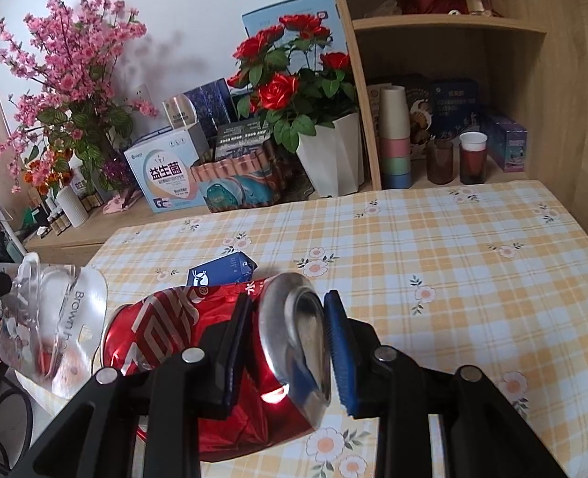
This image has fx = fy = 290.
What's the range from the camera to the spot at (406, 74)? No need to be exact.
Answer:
roughly 68 cm
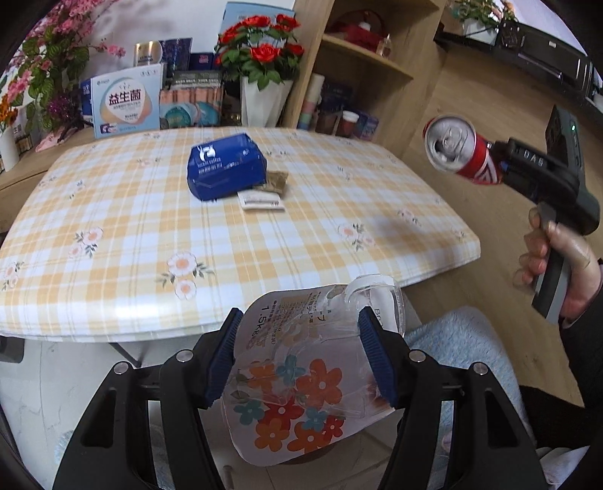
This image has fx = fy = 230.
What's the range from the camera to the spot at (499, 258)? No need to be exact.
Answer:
roughly 56 cm
